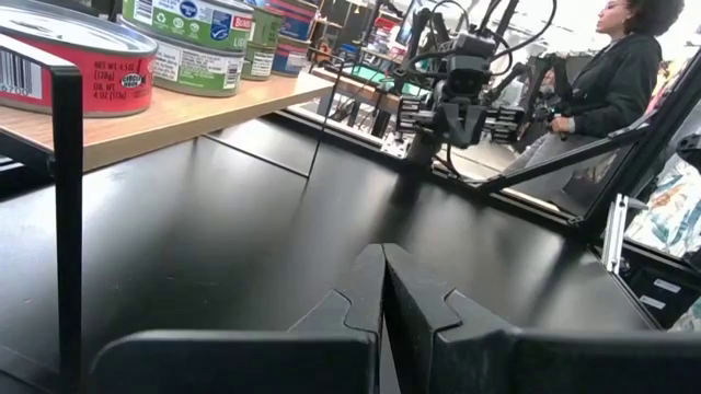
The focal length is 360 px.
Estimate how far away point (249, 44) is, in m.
0.33
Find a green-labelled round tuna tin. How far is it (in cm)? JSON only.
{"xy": [195, 70], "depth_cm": 24.2}
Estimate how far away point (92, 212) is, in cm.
33.4
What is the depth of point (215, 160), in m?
0.51
